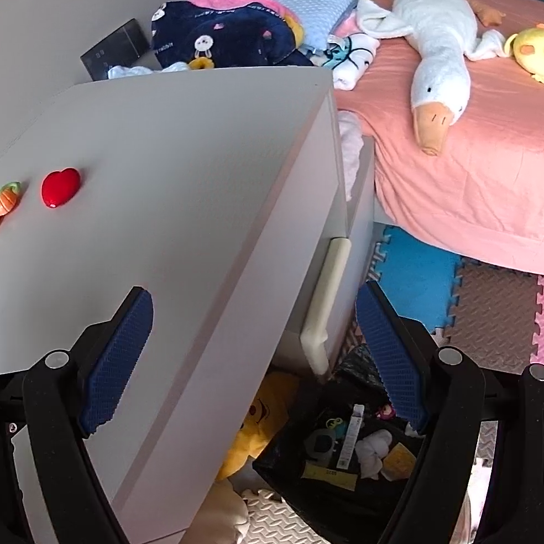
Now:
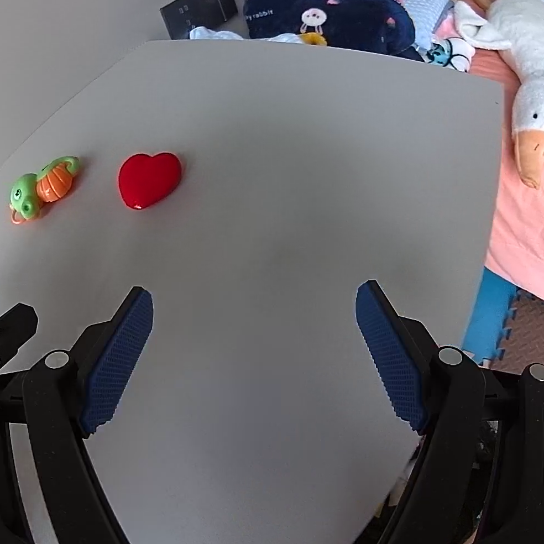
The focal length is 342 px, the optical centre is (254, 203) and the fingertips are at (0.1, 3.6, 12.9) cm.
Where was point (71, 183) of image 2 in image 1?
[15, 200]
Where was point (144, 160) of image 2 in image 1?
[56, 175]
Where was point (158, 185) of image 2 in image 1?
[64, 190]
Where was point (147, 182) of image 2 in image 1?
[59, 191]
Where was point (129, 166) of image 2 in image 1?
[48, 181]
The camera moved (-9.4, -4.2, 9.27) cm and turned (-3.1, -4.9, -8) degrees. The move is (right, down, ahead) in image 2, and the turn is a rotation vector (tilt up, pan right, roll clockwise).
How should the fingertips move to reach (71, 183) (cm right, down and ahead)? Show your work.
In image 1: (15, 200)
Lens distortion: too large to triangulate
Depth by eye ≈ 26.5 cm
Right of the camera ≈ -15.9 cm
Down from the camera ≈ -1.7 cm
Offset = (right, down, depth) − fingertips = (-15.9, -1.7, 26.5) − (0.1, 3.6, 12.9) = (-16.0, -5.3, 13.6) cm
Would the fingertips close on that exact spot? no
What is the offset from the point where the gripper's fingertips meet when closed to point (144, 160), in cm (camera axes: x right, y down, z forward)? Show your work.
In image 1: (56, 175)
Lens distortion: too large to triangulate
Depth by eye ≈ 23.4 cm
Right of the camera ≈ -7.9 cm
Down from the camera ≈ -3.1 cm
Offset = (right, down, depth) − fingertips = (-7.9, -3.1, 23.4) − (0.1, 3.6, 12.9) = (-8.0, -6.7, 10.5) cm
Would the fingertips close on that exact spot? no
